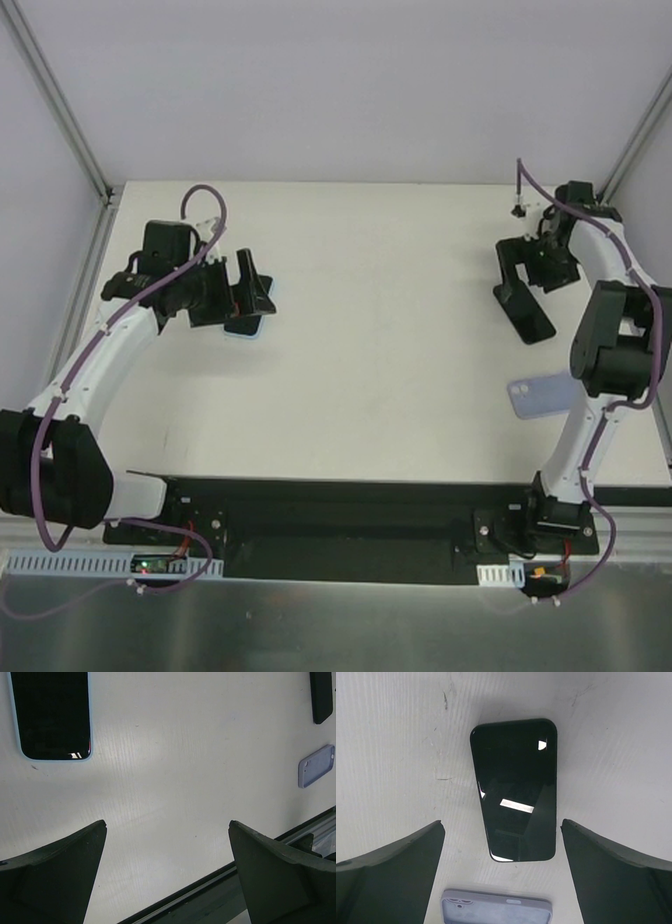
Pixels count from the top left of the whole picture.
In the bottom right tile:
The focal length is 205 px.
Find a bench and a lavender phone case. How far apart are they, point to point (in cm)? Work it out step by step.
Bench: at (388, 750), depth ≈ 18.6 cm
Lavender phone case: at (496, 908), depth ≈ 28.2 cm
Difference in the image plane ≈ 21.6 cm
Depth difference = 28.2 − 18.6 = 9.6 cm
Straight-line distance = √(difference in the image plane² + depth difference²) = √(21.6² + 9.6²) = 23.6 cm
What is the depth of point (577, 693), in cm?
15.4
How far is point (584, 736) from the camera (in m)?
0.17
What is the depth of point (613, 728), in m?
0.16
